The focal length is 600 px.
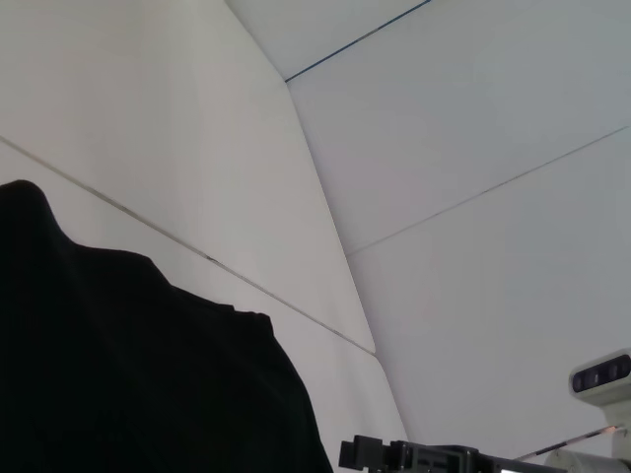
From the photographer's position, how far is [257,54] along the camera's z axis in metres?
1.025

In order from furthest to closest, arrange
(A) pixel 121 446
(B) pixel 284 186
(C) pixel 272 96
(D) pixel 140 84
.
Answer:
(C) pixel 272 96 → (B) pixel 284 186 → (D) pixel 140 84 → (A) pixel 121 446

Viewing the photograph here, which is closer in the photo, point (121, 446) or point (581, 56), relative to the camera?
point (121, 446)

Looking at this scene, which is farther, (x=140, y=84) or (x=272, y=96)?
(x=272, y=96)

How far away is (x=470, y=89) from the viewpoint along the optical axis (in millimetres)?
970

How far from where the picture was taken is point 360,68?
42.47 inches

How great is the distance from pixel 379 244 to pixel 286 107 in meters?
0.299

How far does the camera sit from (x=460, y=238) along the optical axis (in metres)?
0.904

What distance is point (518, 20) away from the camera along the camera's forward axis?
38.12 inches

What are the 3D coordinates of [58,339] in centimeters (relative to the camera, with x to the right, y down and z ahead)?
(-12.8, 5.1, 31.2)

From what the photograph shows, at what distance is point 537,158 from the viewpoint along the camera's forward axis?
2.911 feet

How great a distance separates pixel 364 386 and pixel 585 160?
448 millimetres

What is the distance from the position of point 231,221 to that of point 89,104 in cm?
19.1

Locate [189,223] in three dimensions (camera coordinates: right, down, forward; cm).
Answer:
(-10.1, -1.4, 51.0)

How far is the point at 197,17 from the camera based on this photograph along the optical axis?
79.6cm

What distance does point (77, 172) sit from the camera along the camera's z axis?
1.289ft

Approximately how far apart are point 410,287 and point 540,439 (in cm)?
27.1

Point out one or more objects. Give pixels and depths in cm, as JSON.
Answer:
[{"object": "shirt", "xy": [139, 366], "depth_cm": 35.8}]
